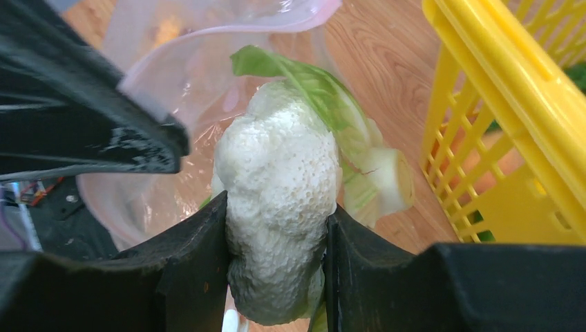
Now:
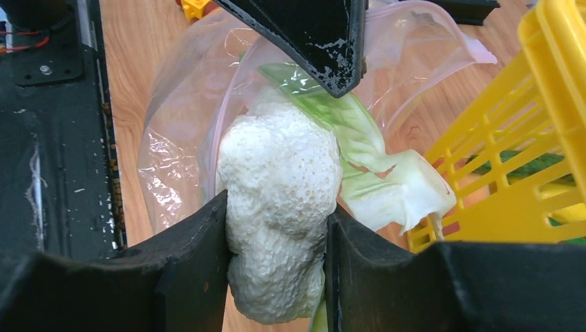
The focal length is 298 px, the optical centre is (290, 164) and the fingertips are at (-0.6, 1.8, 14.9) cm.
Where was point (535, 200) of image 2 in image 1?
[533, 195]
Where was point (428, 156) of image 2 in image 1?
[425, 137]
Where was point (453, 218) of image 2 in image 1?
[473, 206]
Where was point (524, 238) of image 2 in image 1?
[529, 238]
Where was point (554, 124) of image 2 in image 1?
[501, 124]
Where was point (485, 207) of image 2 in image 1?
[494, 198]
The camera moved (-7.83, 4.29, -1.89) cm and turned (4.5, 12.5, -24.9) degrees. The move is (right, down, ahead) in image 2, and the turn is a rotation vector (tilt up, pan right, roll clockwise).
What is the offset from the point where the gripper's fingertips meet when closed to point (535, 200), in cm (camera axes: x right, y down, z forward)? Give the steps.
Match in image 1: (533, 195)
Lens distortion: small
Without the rotation = (533, 195) rotated by (-4.5, -12.5, 24.9) degrees = (411, 289)
Parallax in x = 411 - 535 = -124 px
Pixels from centre = 411 - 290 = 121 px
Depth = (focal length · move right - pixels from centre · move ahead) / parallax = (298 · (-7.83) - 121 · (-1.89)) / (-124) = (-2333.34 - (-228.69)) / (-124) = -2104.65 / (-124) = 17.0 cm
Right of the camera ≈ 14.3 cm
Down from the camera ≈ 2.1 cm
Offset = (right, down, depth) - fingertips = (14.3, 2.1, 17.0) - (-0.6, 1.8, 14.9) = (14.9, 0.3, 2.1) cm
Between the fingers? no
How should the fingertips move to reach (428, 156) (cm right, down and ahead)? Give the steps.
Match in image 1: (425, 137)
Lens distortion: small
Without the rotation = (425, 137) rotated by (-4.5, -12.5, 24.9) degrees = (349, 203)
Parallax in x = 349 - 428 = -79 px
Pixels from centre = 349 - 290 = 59 px
Depth = (focal length · move right - pixels from centre · move ahead) / parallax = (298 · (-7.83) - 59 · (-1.89)) / (-79) = (-2333.34 - (-111.51)) / (-79) = -2221.83 / (-79) = 28.1 cm
Right of the camera = (x - centre x) · depth / focal length = (428 - 290) · 28.1 / 298 = 13.0 cm
Down from the camera = (y - centre y) · depth / focal length = (156 - 164) · 28.1 / 298 = -0.8 cm
Offset = (right, down, depth) - fingertips = (13.0, -0.8, 28.1) - (-0.6, 1.8, 14.9) = (13.6, -2.6, 13.2) cm
Between the fingers? no
